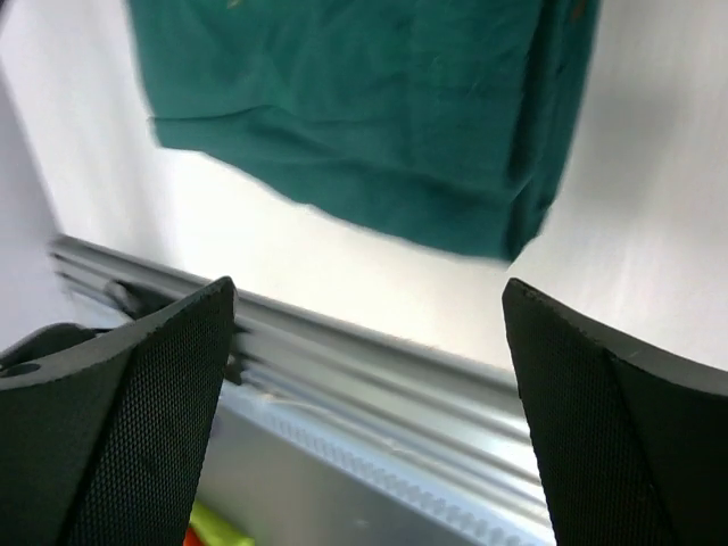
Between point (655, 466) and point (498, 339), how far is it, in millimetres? 202 millimetres
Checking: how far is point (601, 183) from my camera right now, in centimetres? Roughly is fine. 21 centimetres
